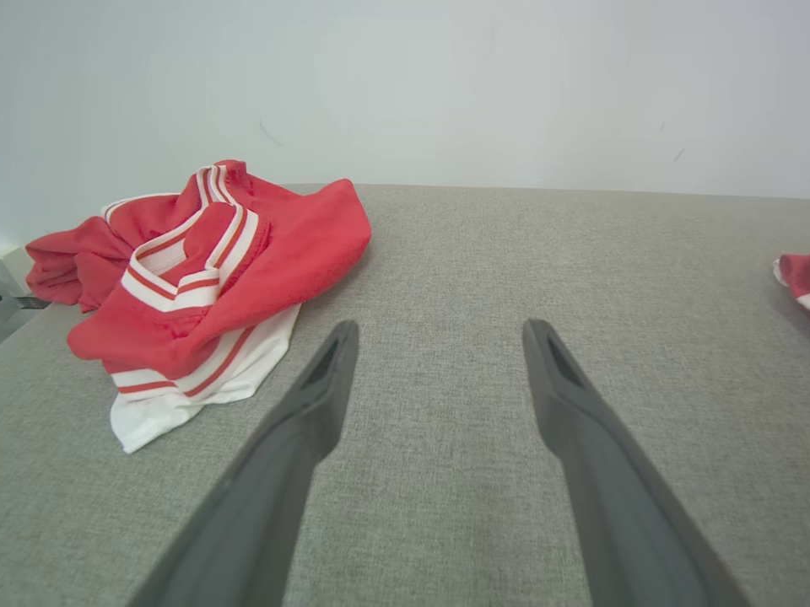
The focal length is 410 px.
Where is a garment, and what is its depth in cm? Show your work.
Pixel: (133, 262)
Endpoints: (72, 351), (364, 212)
Size in the image = √((364 - 72)² + (351 - 212)²) = 323 px
Physical size ≈ 19.2 cm
Depth = focal length · physical size / size in the image = 410 · 19.2 / 323 = 24.4 cm
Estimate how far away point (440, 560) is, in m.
0.158
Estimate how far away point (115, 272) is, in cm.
25.9
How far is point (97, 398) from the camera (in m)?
0.221
